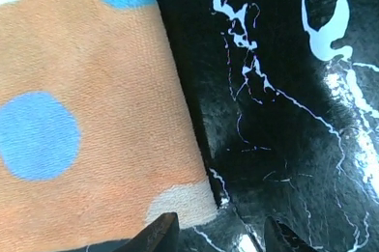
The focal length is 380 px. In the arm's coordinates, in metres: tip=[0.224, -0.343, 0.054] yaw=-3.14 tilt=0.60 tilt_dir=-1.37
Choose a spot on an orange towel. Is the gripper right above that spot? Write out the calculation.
Orange towel: at (59, 138)
Spot straight below the gripper: (233, 193)
Offset right in the picture ≈ -0.080 m
Offset up in the picture ≈ 0.028 m
Picture right, in the arm's axes = (cos(yaw), sin(yaw)) = (cos(-3.14), sin(-3.14)) = (-1.000, -0.002)
Picture up, in the arm's axes = (-sin(yaw), cos(yaw)) = (0.002, -1.000)
Move = offset right × picture right + offset up × picture up = -0.080 × (-1.000, -0.002) + 0.028 × (0.002, -1.000) = (0.080, -0.028) m
New position = tip + move = (0.224, -0.343) + (0.080, -0.028) = (0.304, -0.371) m
Length of the move = √(0.080² + (-0.028)²) = 0.085 m
Lined up (within 0.02 m)? 0.085 ≥ 0.02, so no
